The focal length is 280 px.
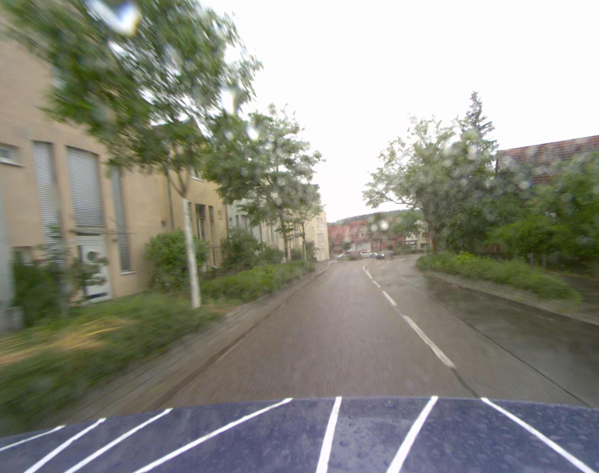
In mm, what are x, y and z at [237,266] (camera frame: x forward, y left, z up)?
(19377, 3879, -2056)

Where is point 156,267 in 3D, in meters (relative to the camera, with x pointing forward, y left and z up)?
(11.86, 5.39, -1.23)

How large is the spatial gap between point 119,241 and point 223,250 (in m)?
9.15

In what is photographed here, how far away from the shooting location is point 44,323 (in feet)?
21.8

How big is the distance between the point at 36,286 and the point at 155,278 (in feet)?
14.8

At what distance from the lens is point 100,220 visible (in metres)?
10.7

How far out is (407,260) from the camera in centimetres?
4111

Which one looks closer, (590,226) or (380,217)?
(590,226)

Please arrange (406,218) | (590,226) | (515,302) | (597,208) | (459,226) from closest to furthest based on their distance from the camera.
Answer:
(515,302)
(597,208)
(590,226)
(459,226)
(406,218)

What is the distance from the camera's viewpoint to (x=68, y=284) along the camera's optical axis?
8.06 metres

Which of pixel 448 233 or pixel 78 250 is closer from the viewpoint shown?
pixel 78 250

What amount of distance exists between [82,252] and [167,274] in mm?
2464

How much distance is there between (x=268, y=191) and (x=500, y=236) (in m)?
14.0

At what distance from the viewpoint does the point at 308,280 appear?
16.3 m

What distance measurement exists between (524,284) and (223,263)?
17276 millimetres

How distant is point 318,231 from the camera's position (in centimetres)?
4994

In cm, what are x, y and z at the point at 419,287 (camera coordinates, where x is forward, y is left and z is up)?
(1208, -549, -232)

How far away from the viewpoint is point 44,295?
677 centimetres

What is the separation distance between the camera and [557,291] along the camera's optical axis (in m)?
6.18

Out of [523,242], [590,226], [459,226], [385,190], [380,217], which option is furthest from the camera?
[380,217]

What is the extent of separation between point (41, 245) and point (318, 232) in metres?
41.6

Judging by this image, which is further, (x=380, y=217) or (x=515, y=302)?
(x=380, y=217)

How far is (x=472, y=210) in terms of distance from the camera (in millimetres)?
18482
